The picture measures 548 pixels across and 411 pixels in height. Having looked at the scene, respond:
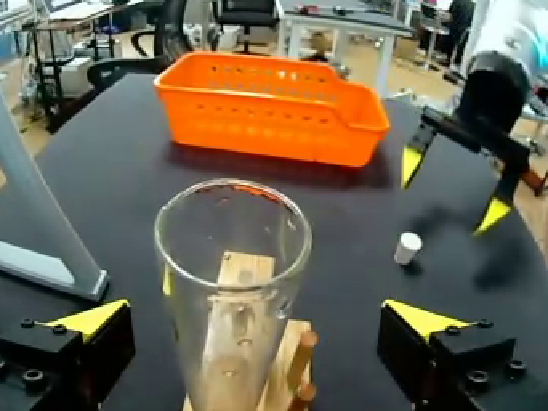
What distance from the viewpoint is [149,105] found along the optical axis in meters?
0.526

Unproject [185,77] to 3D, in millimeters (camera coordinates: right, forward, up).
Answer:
(-132, 472, 190)

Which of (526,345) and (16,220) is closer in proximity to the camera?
(526,345)

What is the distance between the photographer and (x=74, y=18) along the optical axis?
1.381 metres

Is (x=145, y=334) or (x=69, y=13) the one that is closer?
(x=145, y=334)

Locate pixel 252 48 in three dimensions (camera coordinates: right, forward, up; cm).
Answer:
(-20.9, 322.6, 159.8)

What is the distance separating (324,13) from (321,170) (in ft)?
4.681

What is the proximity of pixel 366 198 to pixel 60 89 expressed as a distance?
2063mm

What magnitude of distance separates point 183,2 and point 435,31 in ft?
11.150

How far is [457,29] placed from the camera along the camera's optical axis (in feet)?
11.258

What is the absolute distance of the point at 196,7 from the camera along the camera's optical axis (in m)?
3.089

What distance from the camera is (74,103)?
2.037 m

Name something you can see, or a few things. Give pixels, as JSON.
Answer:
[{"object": "racked test tube", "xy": [228, 296]}]

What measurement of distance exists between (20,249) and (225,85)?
0.382 metres

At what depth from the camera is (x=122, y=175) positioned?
37.8cm

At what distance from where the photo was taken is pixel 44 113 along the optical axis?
2.057 metres

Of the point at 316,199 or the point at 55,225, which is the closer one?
the point at 55,225

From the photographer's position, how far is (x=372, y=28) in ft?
4.886
